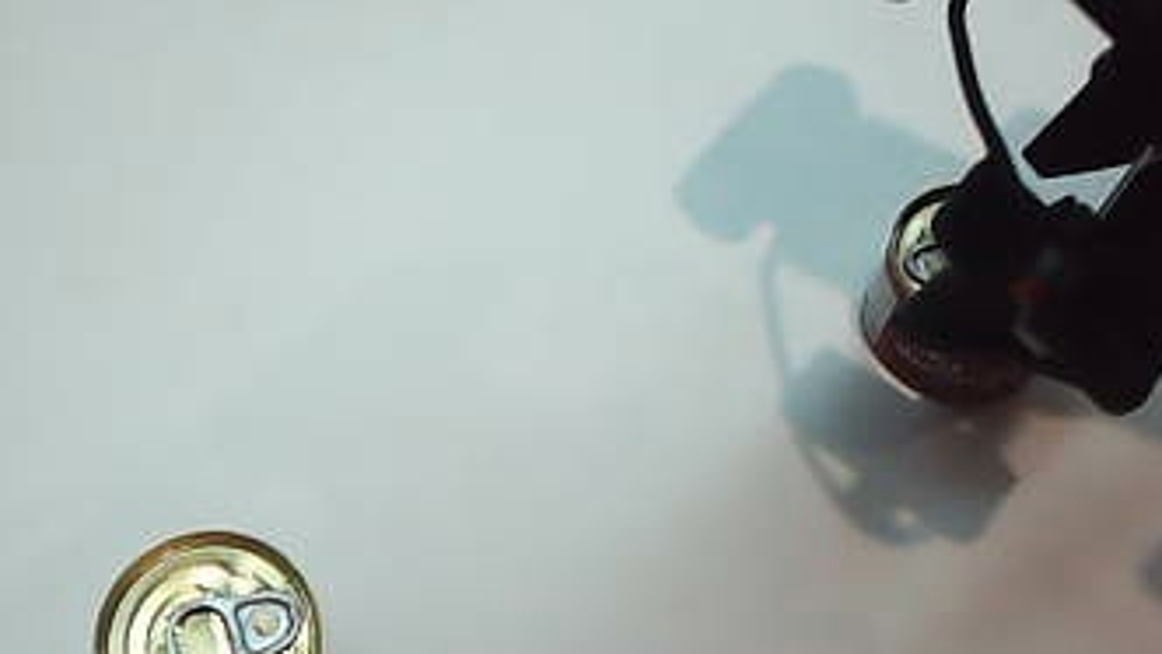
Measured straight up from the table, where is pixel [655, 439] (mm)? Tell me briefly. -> Its height is 0mm.
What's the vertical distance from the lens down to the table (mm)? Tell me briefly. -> It's 412mm up.
